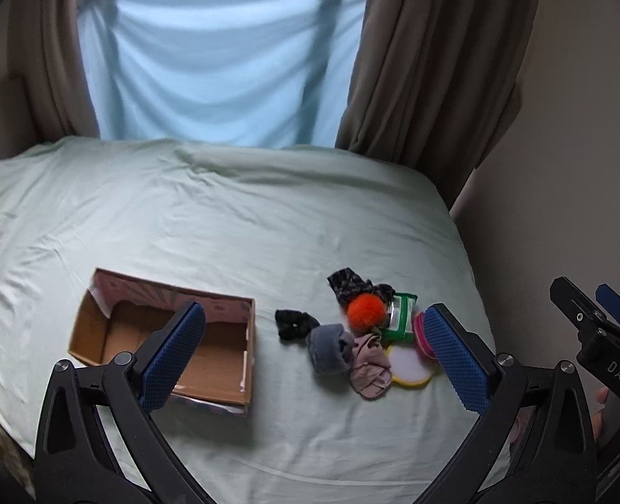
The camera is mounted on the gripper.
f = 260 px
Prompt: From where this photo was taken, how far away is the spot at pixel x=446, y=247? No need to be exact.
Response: 25 inches

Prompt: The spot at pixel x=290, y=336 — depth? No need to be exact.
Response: 17 inches

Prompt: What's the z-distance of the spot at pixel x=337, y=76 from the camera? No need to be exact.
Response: 31 inches

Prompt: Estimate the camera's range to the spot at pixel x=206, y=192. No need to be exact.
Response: 25 inches

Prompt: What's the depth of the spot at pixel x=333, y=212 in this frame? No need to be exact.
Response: 26 inches

